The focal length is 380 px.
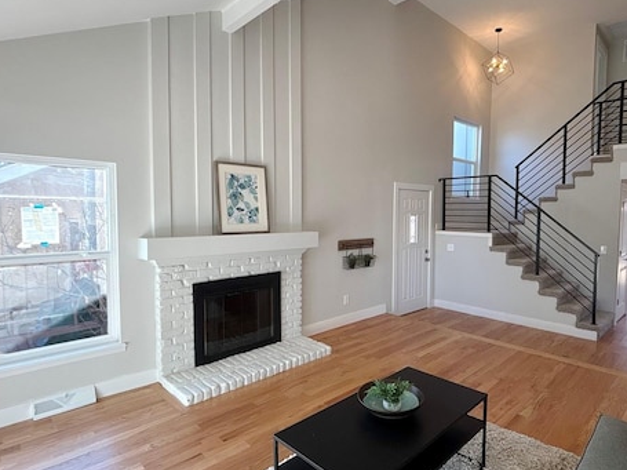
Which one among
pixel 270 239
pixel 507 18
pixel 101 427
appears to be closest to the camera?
pixel 101 427

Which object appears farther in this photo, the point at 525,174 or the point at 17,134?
the point at 525,174

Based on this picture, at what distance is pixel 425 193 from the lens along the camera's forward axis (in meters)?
6.07

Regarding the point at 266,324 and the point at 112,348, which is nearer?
the point at 112,348

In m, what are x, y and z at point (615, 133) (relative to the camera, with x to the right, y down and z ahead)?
(5.52, -1.86, 6.45)

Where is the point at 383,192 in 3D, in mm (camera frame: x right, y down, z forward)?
(1049, -627, 5471)

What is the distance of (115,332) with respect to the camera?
3473 millimetres

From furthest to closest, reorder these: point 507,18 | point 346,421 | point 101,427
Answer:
point 507,18 → point 101,427 → point 346,421

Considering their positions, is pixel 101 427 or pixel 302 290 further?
pixel 302 290

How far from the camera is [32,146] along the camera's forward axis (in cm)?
299

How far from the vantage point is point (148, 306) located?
3590 mm

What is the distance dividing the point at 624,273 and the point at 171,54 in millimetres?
6587

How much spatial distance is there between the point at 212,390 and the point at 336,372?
3.77 feet

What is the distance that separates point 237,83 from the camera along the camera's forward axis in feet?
13.1

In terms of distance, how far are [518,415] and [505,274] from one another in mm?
2834

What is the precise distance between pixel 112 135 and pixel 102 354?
6.02 feet

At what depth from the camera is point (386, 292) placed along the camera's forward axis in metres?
5.59

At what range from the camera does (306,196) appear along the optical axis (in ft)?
15.3

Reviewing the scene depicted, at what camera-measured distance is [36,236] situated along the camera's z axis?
10.2ft

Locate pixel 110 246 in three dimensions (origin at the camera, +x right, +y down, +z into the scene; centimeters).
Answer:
(-170, 9, 340)

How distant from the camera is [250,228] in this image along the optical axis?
4126 millimetres

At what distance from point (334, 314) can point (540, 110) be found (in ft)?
17.9

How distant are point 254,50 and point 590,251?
17.0ft
